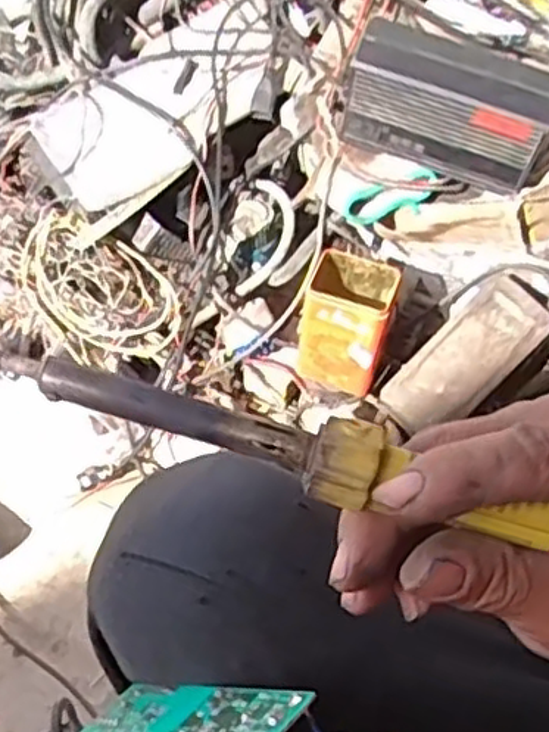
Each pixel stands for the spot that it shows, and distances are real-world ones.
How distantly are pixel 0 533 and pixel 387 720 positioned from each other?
64.9cm

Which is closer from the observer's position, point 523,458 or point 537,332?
point 523,458

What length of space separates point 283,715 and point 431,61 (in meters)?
0.702

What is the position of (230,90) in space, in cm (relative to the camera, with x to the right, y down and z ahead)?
(-4.9, -29.3, 100.1)

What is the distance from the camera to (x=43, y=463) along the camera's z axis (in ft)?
2.959

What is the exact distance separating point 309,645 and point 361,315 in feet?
1.979

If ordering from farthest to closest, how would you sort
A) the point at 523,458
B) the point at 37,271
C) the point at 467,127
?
1. the point at 37,271
2. the point at 467,127
3. the point at 523,458

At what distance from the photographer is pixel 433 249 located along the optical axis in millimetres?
973

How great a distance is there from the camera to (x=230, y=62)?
3.320 feet

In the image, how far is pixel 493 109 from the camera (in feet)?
2.711

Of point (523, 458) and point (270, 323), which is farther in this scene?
point (270, 323)

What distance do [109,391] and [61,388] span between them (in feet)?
0.048

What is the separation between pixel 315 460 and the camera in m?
0.251

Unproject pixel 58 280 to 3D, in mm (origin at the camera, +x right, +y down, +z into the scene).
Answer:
(-239, -89, 970)

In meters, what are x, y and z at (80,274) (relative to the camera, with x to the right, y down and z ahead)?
(-0.215, -0.096, 0.972)

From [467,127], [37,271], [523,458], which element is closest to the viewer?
[523,458]

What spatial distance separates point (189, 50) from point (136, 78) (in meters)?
0.066

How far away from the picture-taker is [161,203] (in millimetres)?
999

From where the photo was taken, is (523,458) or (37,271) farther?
(37,271)

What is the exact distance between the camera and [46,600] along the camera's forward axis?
81.5 centimetres

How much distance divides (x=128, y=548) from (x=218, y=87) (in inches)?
30.29

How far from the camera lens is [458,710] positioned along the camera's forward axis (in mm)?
316

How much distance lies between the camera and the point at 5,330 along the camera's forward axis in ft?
3.433
